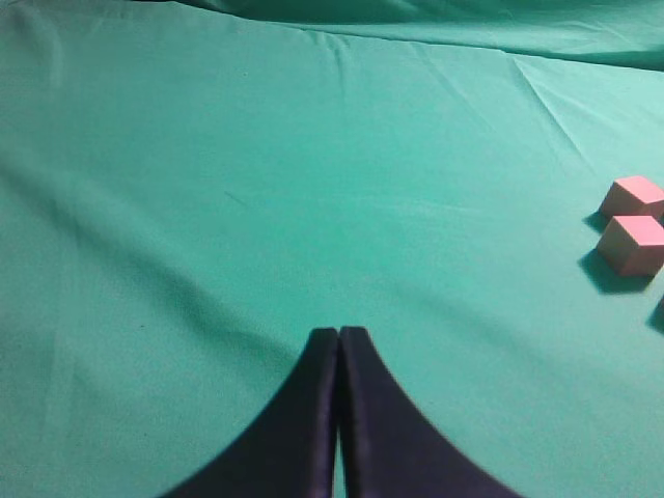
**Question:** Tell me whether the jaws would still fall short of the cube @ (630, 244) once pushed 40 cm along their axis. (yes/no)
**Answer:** No

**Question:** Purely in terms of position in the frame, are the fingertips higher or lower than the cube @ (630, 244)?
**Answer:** Lower

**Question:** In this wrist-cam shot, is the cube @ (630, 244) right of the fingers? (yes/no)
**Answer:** Yes

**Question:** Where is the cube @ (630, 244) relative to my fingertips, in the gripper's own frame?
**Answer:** 18.9 cm right / 5.4 cm down / 20.8 cm forward

